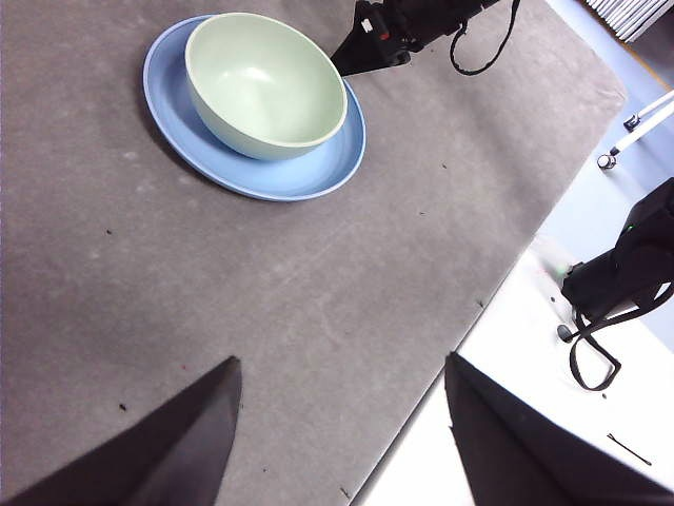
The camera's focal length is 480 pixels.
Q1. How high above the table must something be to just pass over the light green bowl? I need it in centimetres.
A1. 5.4

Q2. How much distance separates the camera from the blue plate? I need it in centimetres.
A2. 44.9

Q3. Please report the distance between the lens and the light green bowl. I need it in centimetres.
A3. 45.8

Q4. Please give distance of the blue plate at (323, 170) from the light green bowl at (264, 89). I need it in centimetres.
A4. 9.7

